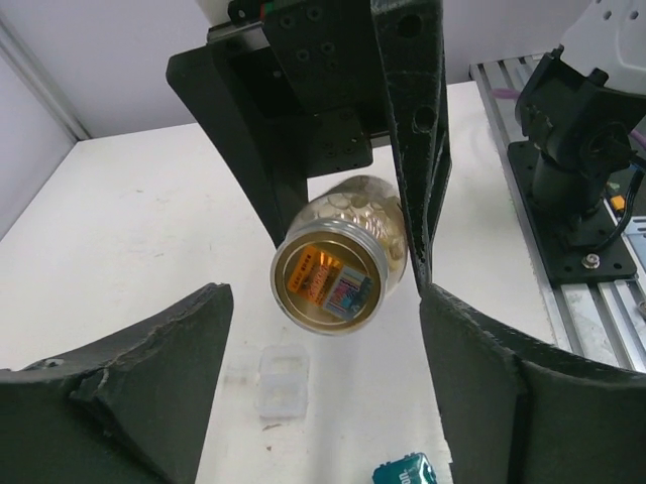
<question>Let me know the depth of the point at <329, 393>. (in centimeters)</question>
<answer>Estimated at 33.3 cm.</answer>
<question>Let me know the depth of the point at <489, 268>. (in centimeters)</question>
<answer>Estimated at 37.6 cm.</answer>
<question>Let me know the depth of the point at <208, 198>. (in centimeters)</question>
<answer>Estimated at 53.5 cm.</answer>
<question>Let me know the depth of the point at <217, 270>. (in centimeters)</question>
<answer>Estimated at 44.7 cm.</answer>
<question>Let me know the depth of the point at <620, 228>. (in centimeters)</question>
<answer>Estimated at 34.4 cm.</answer>
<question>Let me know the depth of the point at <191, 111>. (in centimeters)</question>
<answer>Estimated at 15.4 cm.</answer>
